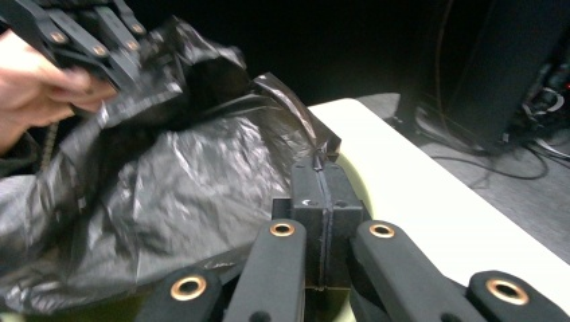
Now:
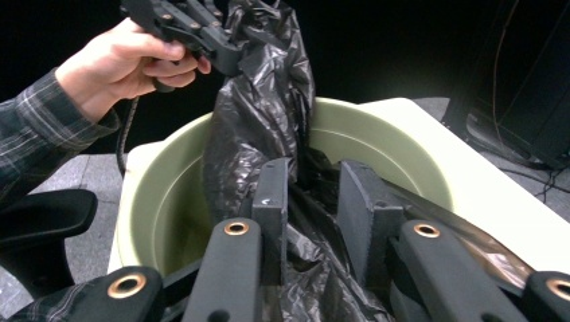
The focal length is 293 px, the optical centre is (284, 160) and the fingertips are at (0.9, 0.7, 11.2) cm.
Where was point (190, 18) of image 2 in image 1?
[94, 38]
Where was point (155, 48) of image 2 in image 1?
[51, 75]
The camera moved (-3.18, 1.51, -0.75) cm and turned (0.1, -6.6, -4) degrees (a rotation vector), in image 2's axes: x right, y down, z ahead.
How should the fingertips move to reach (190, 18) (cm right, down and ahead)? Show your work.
Match in image 1: (94, 38)
Lens distortion: small
With the camera's turn undone = (94, 38) rotated by (-0.1, 6.6, 4) degrees = (147, 35)
Disparity in x = 147 - 190 = -43 px
Pixels from centre = 147 - 284 = -137 px
Depth = (focal length * move right - pixels from centre * move ahead) / disparity = (293 * (-3.18) - (-137) * (-0.75)) / (-43) = (-931.74 - 102.75) / (-43) = -1034.49 / (-43) = 24.1 cm
Right of the camera ≈ -7.9 cm
Down from the camera ≈ -11.9 cm
From the fingertips = (right, down, depth) - fingertips = (-7.9, -11.9, 24.1) - (0.9, 0.7, 11.2) = (-8.8, -12.6, 12.9) cm
Between the fingers? no
